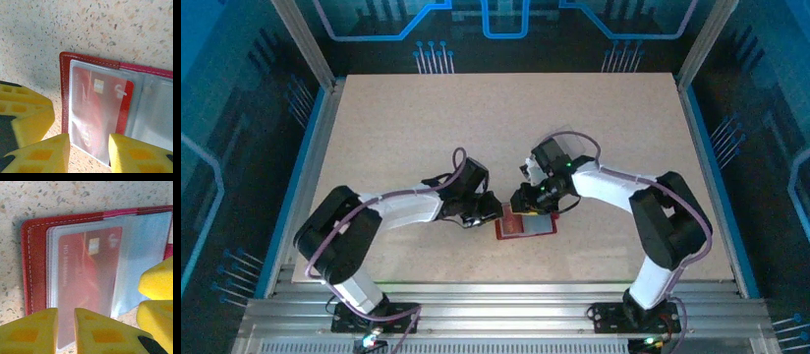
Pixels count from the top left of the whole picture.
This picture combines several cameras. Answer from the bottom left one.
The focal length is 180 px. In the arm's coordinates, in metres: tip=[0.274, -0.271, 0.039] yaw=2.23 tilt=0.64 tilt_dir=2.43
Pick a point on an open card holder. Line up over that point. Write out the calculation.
Open card holder: at (37, 263)
Spot straight below the gripper: (47, 298)
Error right in the picture: about -0.004 m
Error up in the picture: about 0.024 m
Picture right, in the arm's axes = (cos(yaw), sin(yaw)) = (cos(2.23), sin(2.23)) = (-0.612, 0.790)
Picture up, in the arm's axes = (-sin(yaw), cos(yaw)) = (-0.790, -0.612)
Move = error right * picture right + error up * picture up = -0.004 * (-0.612, 0.790) + 0.024 * (-0.790, -0.612) = (-0.017, -0.018) m
New position = tip + move = (0.274, -0.271) + (-0.017, -0.018) = (0.257, -0.289) m
Length of the move = sqrt((-0.017)^2 + (-0.018)^2) = 0.025 m
Lined up before moving (within 0.02 m)? 0.025 >= 0.02, so no
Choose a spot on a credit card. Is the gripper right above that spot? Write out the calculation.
Credit card: at (86, 279)
Spot straight below the gripper: (47, 298)
Error right in the picture: about 0.029 m
Error up in the picture: about 0.005 m
Picture right, in the arm's axes = (cos(yaw), sin(yaw)) = (cos(2.23), sin(2.23)) = (-0.612, 0.790)
Picture up, in the arm's axes = (-sin(yaw), cos(yaw)) = (-0.790, -0.612)
Move = error right * picture right + error up * picture up = 0.029 * (-0.612, 0.790) + 0.005 * (-0.790, -0.612) = (-0.022, 0.020) m
New position = tip + move = (0.274, -0.271) + (-0.022, 0.020) = (0.252, -0.251) m
Length of the move = sqrt((-0.022)^2 + 0.020^2) = 0.030 m
Lined up (within 0.02 m)? 0.030 >= 0.02, so no
